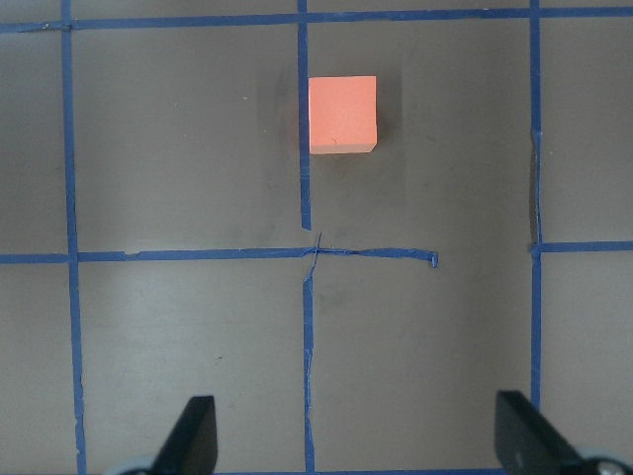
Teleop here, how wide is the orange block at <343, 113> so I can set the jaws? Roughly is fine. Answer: 0.06 m
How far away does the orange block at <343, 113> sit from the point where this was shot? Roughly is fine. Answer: 0.41 m
